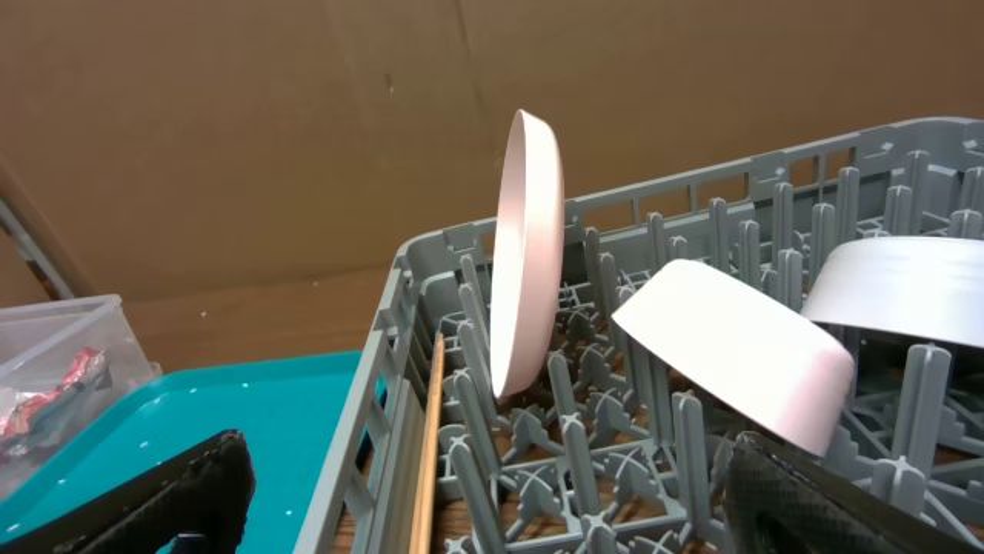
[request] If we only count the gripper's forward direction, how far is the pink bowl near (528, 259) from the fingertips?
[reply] approx. 5.9 in
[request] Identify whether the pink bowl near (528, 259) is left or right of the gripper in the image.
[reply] right
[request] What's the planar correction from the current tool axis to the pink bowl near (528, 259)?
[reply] right 0.7 in, down 0.9 in
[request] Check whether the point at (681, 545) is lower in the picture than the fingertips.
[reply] yes
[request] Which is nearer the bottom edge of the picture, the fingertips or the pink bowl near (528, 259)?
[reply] the fingertips
